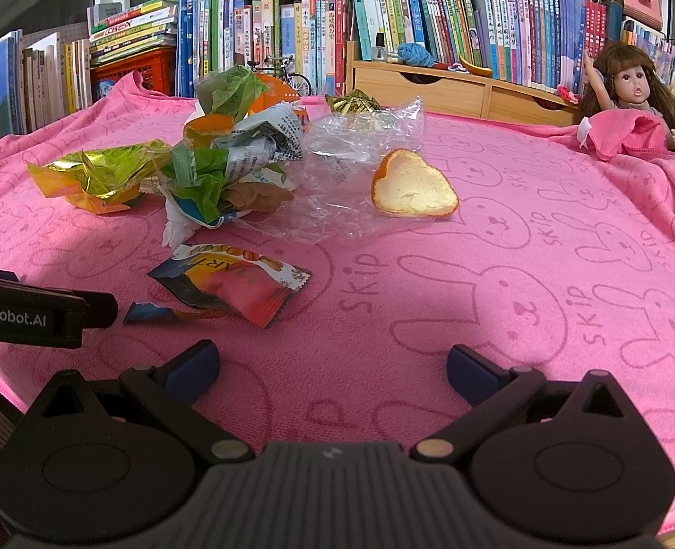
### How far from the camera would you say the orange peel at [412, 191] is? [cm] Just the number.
21

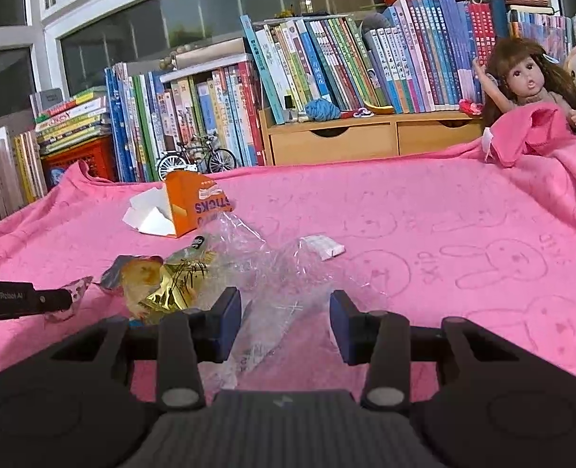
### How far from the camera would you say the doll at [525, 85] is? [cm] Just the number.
43

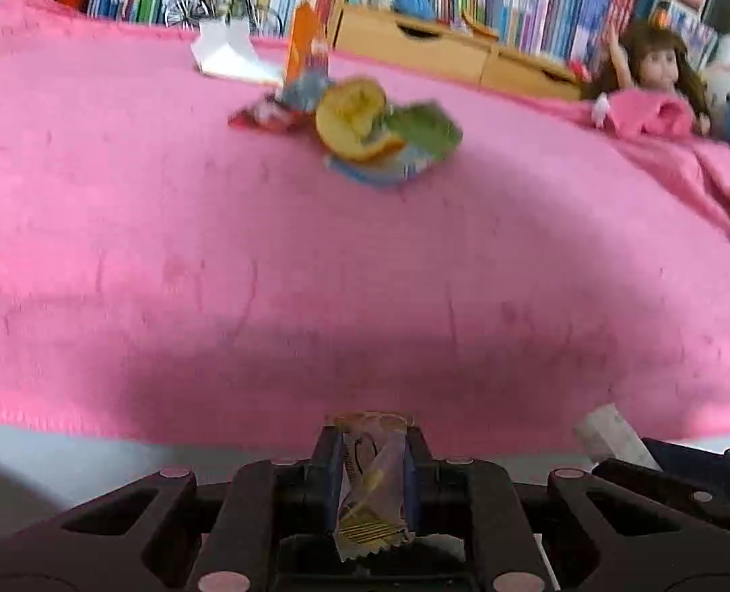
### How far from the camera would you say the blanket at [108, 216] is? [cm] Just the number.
20

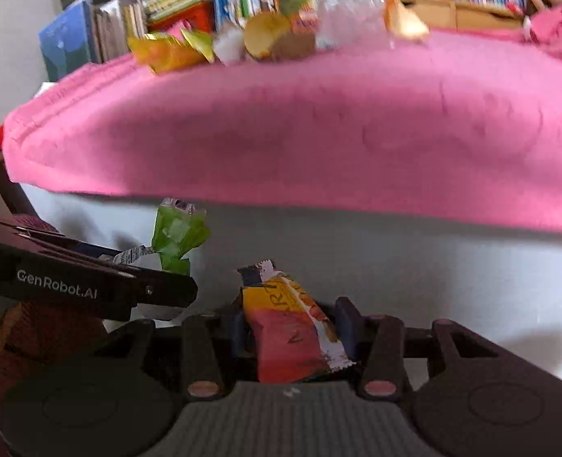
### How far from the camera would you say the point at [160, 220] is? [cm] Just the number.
17

